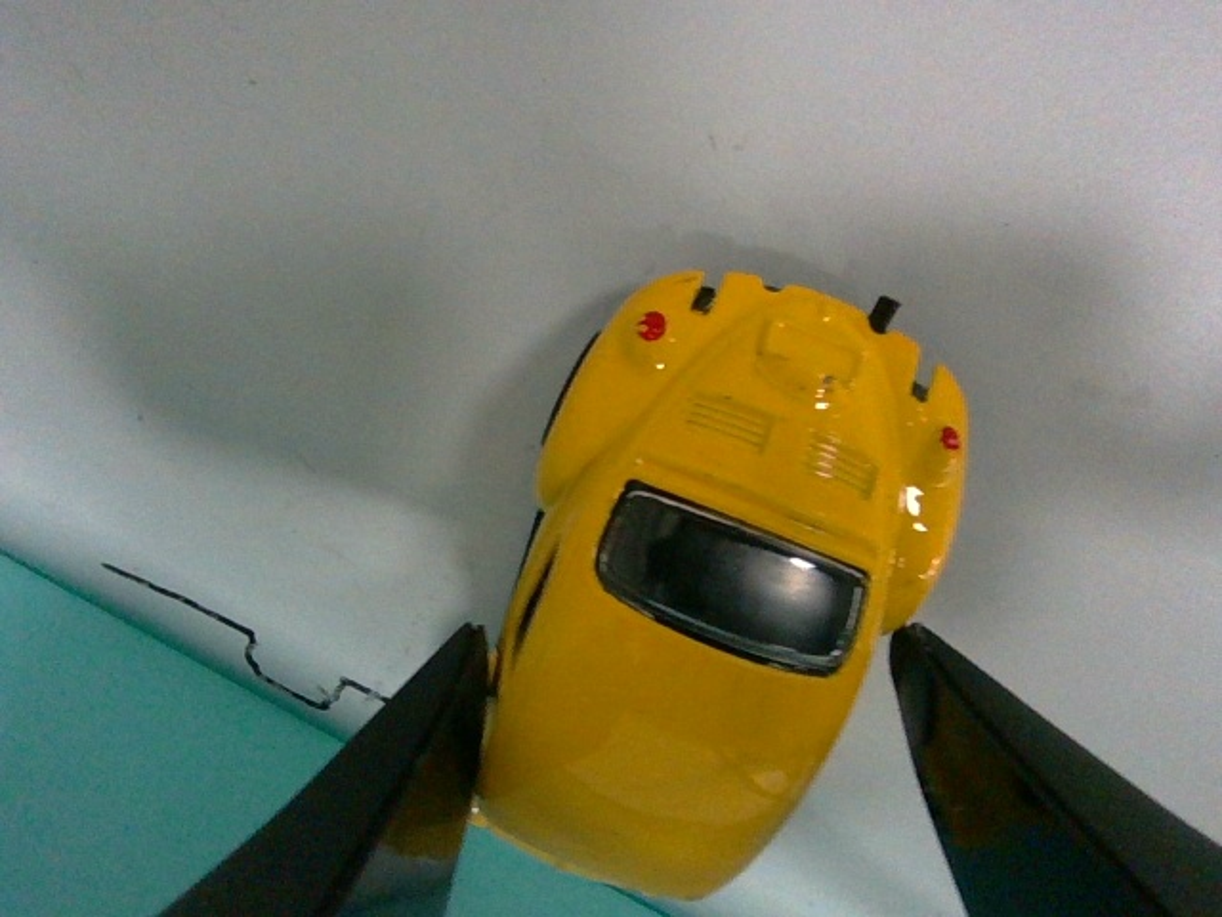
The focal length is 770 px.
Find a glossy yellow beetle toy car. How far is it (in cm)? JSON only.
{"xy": [734, 610], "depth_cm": 7.4}
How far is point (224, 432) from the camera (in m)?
0.126
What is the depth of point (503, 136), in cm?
9.1
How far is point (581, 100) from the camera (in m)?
0.087
